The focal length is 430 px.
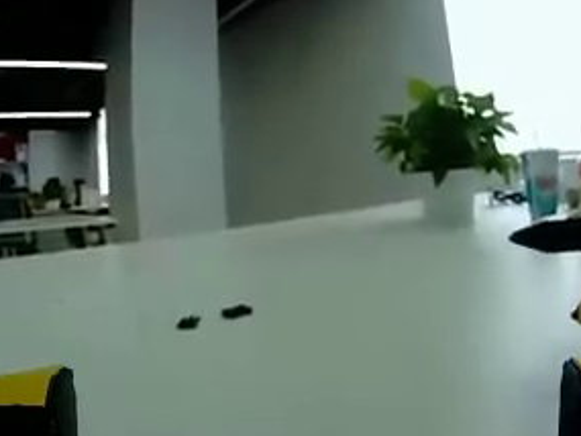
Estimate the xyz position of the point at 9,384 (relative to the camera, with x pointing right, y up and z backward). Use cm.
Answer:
(-7.3, -4.5, -8.9)

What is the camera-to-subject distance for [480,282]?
1.574 feet

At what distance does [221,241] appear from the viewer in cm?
103.0

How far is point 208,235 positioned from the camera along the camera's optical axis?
3.920 ft

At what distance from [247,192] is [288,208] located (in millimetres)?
620

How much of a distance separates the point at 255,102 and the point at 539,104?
2.695m

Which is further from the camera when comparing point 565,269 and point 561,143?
point 561,143

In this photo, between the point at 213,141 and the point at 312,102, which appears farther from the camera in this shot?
the point at 312,102

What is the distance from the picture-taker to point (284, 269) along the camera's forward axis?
0.662 m

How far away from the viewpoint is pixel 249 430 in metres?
0.216

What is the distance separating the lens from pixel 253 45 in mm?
4041

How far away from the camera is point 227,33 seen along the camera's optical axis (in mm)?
4395

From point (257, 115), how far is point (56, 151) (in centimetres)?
288.6

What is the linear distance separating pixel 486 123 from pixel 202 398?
95.5cm

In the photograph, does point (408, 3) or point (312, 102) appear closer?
point (408, 3)

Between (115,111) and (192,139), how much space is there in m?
0.622

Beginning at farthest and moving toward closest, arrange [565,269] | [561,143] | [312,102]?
[312,102] → [561,143] → [565,269]

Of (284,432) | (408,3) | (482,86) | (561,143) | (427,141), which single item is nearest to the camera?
(284,432)

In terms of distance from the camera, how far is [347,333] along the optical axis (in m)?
0.365

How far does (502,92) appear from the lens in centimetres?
227.6

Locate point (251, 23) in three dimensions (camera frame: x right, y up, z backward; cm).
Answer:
(-40.9, 196.6, -406.0)

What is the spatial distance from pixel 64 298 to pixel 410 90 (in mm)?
986

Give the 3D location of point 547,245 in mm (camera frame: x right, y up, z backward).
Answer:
(197, -26, -290)
